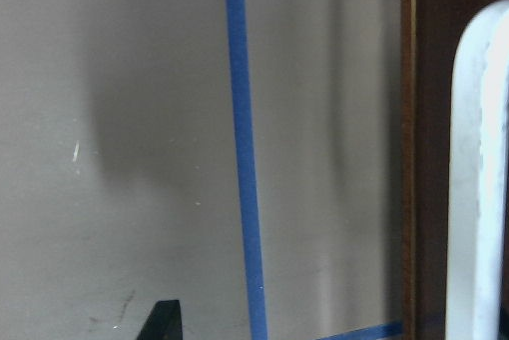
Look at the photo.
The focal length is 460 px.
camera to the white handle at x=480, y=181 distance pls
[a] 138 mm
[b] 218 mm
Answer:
[a]
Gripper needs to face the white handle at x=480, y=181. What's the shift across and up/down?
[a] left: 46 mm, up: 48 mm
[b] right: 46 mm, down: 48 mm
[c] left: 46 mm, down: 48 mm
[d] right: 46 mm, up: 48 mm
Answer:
[d]
